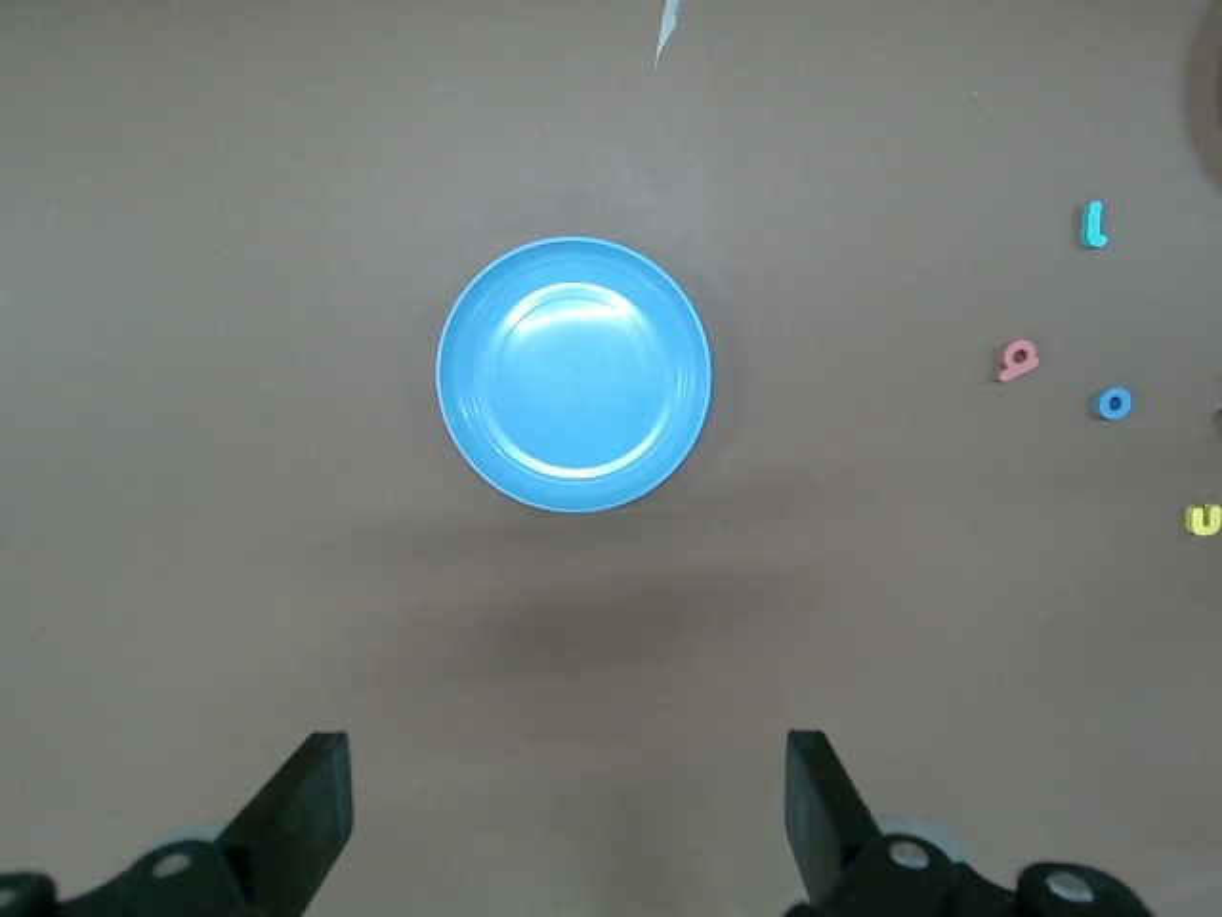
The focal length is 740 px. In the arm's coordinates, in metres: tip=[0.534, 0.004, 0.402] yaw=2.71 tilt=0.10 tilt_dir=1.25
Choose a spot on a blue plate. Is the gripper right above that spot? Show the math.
Blue plate: pixel (575, 371)
Where the gripper would land: (596, 449)
Gap right in the image ≈ -0.015 m
Gap up in the image ≈ 0.058 m
Image right, in the arm's axes = (cos(yaw), sin(yaw)) = (cos(2.71), sin(2.71)) = (-0.908, 0.418)
Image up, in the arm's axes = (-sin(yaw), cos(yaw)) = (-0.418, -0.908)
Move = gap right · image right + gap up · image up = -0.015 · (-0.908, 0.418) + 0.058 · (-0.418, -0.908) = (-0.011, -0.059) m
Target = tip + move = (0.534, 0.004) + (-0.011, -0.059) = (0.523, -0.055) m
Length of the move = √((-0.011)² + (-0.059)²) = 0.060 m
Lined up (within 0.02 m)? 0.060 ≥ 0.02, so no
